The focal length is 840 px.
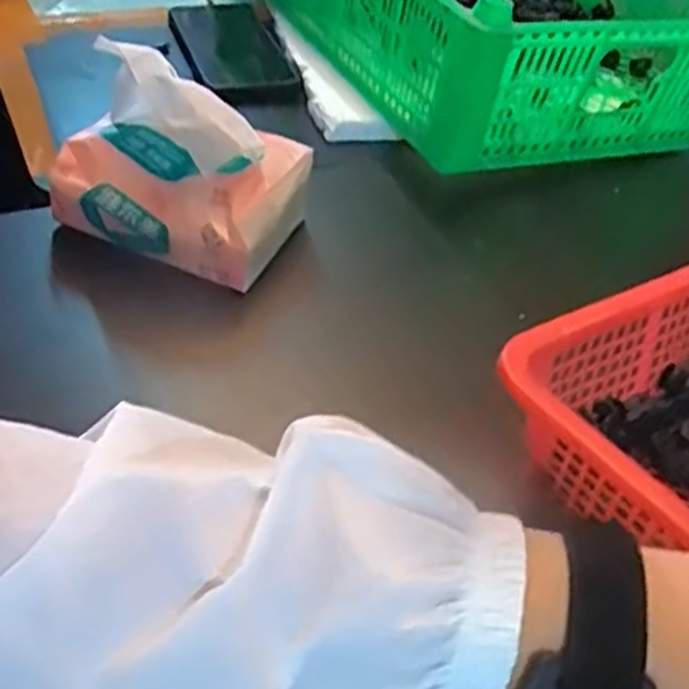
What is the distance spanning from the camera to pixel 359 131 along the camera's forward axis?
64.2 cm

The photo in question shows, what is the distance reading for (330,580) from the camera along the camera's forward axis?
8.88 inches

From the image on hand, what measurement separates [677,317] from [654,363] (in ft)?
0.08

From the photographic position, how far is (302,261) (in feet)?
1.72

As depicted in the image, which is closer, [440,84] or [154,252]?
[154,252]

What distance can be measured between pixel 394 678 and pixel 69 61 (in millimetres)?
628

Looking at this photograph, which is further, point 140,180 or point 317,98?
point 317,98

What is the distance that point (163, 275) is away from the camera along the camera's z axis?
48.8cm

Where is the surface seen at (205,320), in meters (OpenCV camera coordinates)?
(-0.081, -0.014, 0.478)

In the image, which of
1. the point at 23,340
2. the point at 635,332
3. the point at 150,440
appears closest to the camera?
the point at 150,440

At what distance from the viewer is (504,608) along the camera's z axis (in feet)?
0.75

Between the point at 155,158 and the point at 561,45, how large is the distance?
0.28 m

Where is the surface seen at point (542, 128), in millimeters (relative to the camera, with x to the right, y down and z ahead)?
(138, -152, 615)

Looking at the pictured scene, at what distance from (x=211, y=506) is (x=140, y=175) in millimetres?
297

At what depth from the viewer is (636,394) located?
429mm

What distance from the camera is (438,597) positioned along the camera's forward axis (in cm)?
22.6

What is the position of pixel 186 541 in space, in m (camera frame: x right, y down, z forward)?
(-0.042, 0.053, 0.219)

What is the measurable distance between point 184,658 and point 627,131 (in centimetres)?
56.5

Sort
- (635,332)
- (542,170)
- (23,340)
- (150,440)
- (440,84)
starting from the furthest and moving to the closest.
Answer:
1. (542,170)
2. (440,84)
3. (23,340)
4. (635,332)
5. (150,440)

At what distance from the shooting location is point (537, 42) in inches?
22.02

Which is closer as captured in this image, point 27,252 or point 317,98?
point 27,252

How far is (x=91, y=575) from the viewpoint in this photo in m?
0.21

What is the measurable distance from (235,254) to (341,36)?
32.3cm
